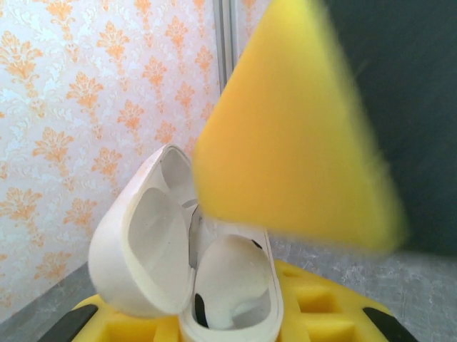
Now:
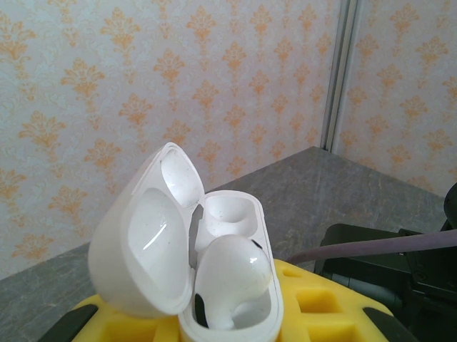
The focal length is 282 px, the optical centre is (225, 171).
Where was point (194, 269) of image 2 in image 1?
moved
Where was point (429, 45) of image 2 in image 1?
hidden
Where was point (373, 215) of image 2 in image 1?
[285, 247]
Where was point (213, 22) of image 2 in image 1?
[38, 51]
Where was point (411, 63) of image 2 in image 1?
hidden
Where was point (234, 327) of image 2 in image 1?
moved
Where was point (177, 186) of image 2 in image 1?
moved
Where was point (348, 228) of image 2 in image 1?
moved
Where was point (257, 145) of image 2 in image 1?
hidden
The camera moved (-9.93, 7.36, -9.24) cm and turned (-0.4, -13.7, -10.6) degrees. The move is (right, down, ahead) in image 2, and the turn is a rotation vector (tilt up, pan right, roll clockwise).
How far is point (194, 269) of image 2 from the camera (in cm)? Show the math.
In image 1: it moved, so can't triangulate
Depth by eye ≈ 6.7 cm
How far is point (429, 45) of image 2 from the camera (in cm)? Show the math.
In image 1: hidden, so can't triangulate
Depth by eye ≈ 59.1 cm
